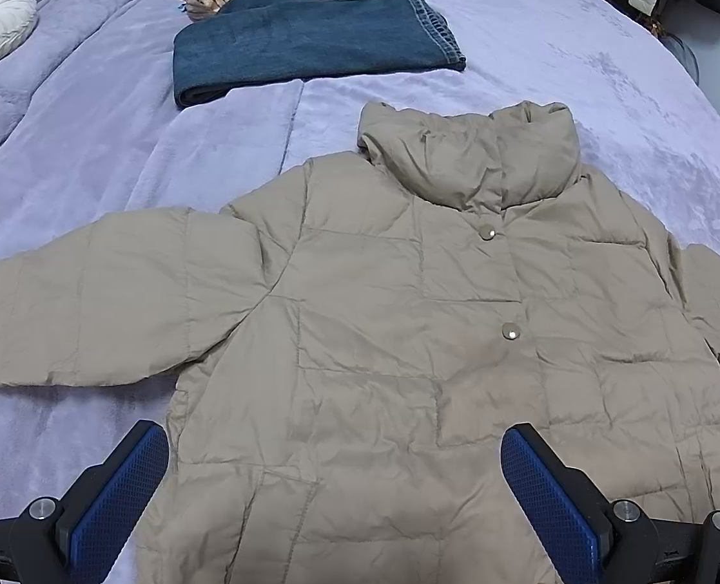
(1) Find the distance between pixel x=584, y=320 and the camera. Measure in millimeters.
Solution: It's 315 mm away.
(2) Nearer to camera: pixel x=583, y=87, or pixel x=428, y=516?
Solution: Pixel x=428, y=516 is closer to the camera.
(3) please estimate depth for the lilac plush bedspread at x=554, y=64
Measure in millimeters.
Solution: Roughly 576 mm.
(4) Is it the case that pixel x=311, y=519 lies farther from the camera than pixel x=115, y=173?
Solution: No.
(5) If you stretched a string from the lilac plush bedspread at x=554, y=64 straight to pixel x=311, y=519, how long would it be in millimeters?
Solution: Around 768 mm, point to point.
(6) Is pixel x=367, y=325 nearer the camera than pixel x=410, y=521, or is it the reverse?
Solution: That's pixel x=410, y=521.
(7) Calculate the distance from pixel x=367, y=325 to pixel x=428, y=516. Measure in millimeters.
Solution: Just about 147 mm.
